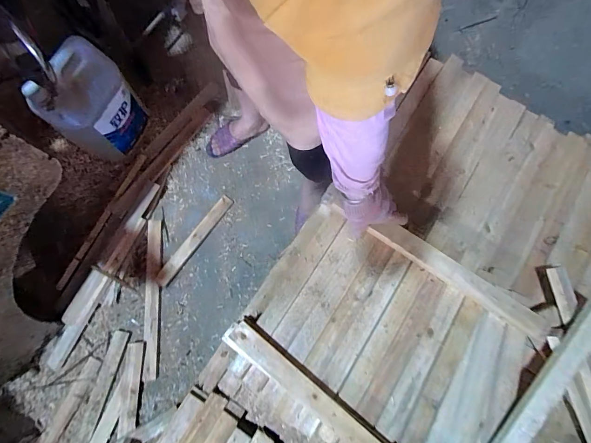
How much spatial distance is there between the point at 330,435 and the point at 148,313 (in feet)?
2.18

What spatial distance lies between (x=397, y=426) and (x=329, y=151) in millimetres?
530

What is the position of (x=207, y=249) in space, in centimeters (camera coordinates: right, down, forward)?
(-28.6, 9.2, 104.3)

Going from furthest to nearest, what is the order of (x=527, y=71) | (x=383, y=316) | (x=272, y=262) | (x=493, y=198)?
(x=527, y=71) → (x=272, y=262) → (x=493, y=198) → (x=383, y=316)

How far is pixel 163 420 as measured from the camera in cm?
92.1

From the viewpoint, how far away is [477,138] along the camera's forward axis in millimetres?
834

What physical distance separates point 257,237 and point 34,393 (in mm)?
774

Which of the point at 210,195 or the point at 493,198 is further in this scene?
the point at 210,195

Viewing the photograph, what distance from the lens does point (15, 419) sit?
869 mm

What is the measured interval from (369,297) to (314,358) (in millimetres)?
167

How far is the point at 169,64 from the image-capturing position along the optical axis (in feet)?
3.99

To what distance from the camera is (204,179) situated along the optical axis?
1092mm

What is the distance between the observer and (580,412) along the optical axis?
24.46 inches

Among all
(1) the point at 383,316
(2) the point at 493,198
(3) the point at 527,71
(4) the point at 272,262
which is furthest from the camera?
(3) the point at 527,71

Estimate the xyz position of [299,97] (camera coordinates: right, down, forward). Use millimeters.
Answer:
(7, -226, 587)

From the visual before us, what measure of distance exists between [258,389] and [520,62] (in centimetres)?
186.3

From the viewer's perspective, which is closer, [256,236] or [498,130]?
[498,130]

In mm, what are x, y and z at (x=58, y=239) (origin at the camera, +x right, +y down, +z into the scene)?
(-711, 54, 964)

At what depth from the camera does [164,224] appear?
1.05 meters

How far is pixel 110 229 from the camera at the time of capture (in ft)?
3.31

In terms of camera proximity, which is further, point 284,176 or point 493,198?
point 284,176

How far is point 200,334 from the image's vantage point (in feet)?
3.23

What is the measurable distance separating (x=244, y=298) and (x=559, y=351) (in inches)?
30.23
